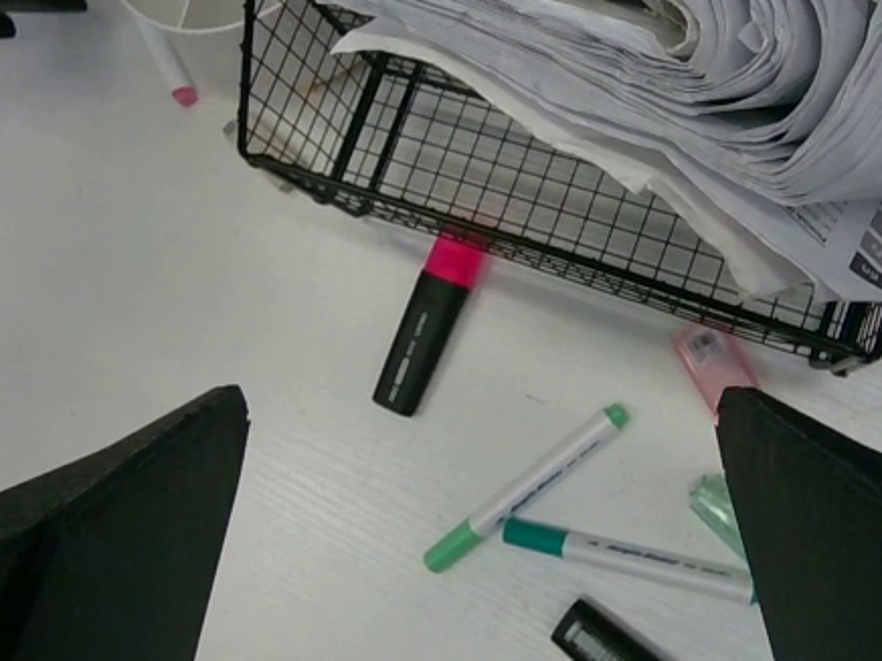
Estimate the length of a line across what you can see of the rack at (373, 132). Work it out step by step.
Physical size ~ 29.1 cm
Opposite edges: (243, 59), (837, 373)
Apparent size = sqrt((837 - 243)**2 + (373 - 59)**2) = 672 px
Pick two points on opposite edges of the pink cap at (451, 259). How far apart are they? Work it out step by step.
Physical size ~ 2.5 cm
Opposite edges: (432, 252), (477, 270)
Apparent size = sqrt((477 - 432)**2 + (270 - 252)**2) = 48 px
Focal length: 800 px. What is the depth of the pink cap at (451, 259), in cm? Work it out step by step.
Distance = focal length * physical size / apparent size = 800 * 2.5 / 48 = 41.7 cm
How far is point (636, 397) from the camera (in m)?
0.38
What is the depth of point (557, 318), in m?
0.40
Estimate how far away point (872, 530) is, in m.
0.09
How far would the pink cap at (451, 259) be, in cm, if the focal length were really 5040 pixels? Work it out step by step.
Distance = focal length * physical size / apparent size = 5040 * 2.5 / 48 = 262.5 cm
